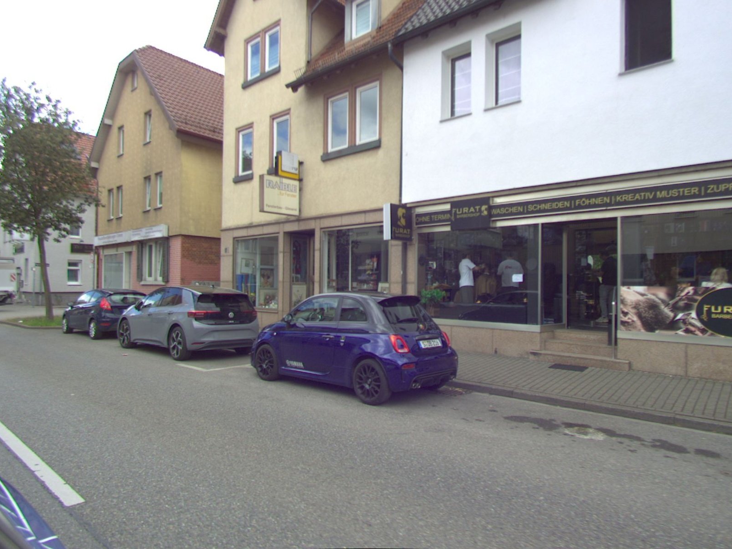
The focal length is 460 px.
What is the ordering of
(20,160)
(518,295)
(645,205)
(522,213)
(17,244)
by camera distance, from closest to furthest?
(645,205) → (522,213) → (518,295) → (20,160) → (17,244)

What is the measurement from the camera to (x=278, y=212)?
1284 cm

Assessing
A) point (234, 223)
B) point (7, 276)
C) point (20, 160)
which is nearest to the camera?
point (234, 223)

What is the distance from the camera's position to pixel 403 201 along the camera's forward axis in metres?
10.8

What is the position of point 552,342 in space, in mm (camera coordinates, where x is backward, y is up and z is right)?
(-8672, -1259, 3556)

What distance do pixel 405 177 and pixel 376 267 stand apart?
11.0ft

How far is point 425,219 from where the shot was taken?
1035 cm

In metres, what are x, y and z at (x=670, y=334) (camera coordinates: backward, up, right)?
(-7.30, -0.94, 4.90)

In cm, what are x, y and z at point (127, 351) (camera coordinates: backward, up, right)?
(-1078, -175, -559)

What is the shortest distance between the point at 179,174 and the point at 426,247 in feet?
40.2

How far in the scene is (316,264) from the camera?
42.6 ft

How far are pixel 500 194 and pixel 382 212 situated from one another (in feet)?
10.4

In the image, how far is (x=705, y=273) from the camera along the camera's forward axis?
9419 mm

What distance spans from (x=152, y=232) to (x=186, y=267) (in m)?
2.44

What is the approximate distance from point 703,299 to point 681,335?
627mm

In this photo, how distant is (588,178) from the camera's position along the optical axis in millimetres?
8076

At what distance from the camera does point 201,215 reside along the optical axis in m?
19.1

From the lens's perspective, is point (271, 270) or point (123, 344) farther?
point (271, 270)

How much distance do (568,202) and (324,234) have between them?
6.76 m

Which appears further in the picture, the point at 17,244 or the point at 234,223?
the point at 17,244

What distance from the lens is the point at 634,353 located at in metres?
7.60

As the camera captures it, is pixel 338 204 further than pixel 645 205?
Yes

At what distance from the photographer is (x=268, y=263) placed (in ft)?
57.6
